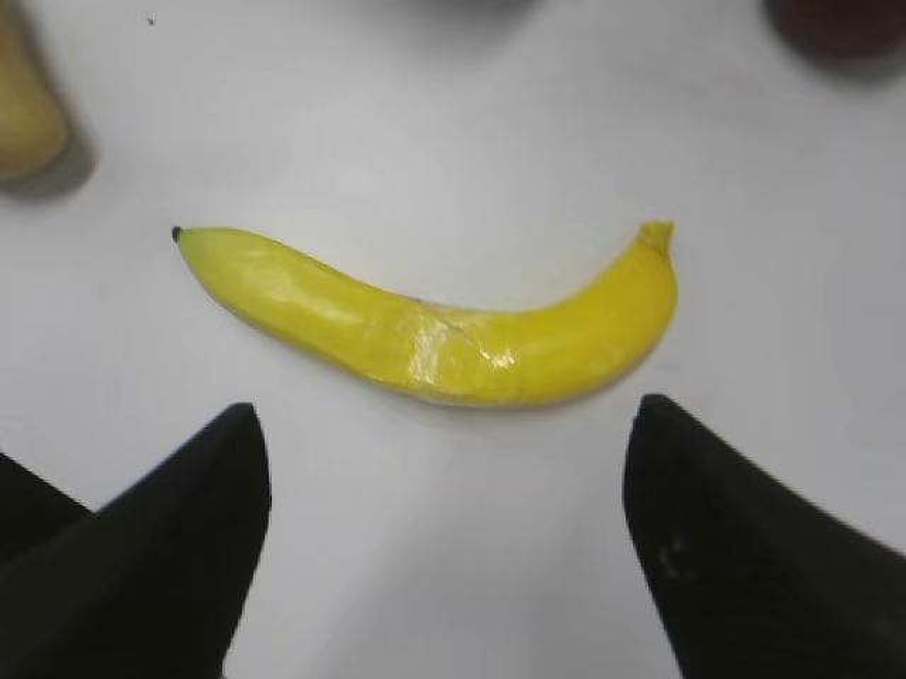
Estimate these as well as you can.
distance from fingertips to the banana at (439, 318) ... 0.117 m
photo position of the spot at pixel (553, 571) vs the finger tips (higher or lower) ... lower
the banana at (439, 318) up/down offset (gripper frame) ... 0.026 m down
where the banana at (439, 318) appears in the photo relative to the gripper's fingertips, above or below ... above
